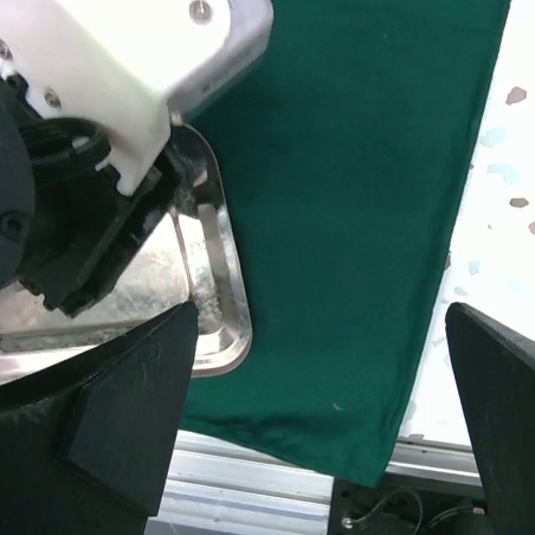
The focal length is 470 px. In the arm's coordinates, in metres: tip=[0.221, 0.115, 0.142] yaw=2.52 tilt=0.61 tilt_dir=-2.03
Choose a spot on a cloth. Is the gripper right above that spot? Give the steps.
Cloth: pixel (343, 143)
Going straight down, the gripper lands at: (350, 228)
Error right in the image: about -0.005 m
Error up in the image: about 0.050 m
Image right, in the arm's axes = (cos(yaw), sin(yaw)) = (cos(2.52), sin(2.52)) = (-0.813, 0.582)
Image up, in the arm's axes = (-sin(yaw), cos(yaw)) = (-0.582, -0.813)
Move = error right * image right + error up * image up = -0.005 * (-0.813, 0.582) + 0.050 * (-0.582, -0.813) = (-0.025, -0.044) m
Goal = tip + move = (0.221, 0.115) + (-0.025, -0.044) = (0.196, 0.071) m
Length of the move = sqrt((-0.025)^2 + (-0.044)^2) = 0.051 m
Lined up (within 0.02 m)? 0.051 >= 0.02, so no
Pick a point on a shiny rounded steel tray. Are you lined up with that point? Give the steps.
Shiny rounded steel tray: pixel (186, 262)
Going straight down, the gripper lands at: (350, 228)
Error right in the image: about -0.102 m
Error up in the image: about -0.023 m
Image right, in the arm's axes = (cos(yaw), sin(yaw)) = (cos(2.52), sin(2.52)) = (-0.813, 0.582)
Image up, in the arm's axes = (-sin(yaw), cos(yaw)) = (-0.582, -0.813)
Move = error right * image right + error up * image up = -0.102 * (-0.813, 0.582) + (-0.023) * (-0.582, -0.813) = (0.096, -0.041) m
Goal = tip + move = (0.221, 0.115) + (0.096, -0.041) = (0.317, 0.074) m
Length of the move = sqrt(0.096^2 + (-0.041)^2) = 0.104 m
Lined up (within 0.02 m)? 0.104 >= 0.02, so no
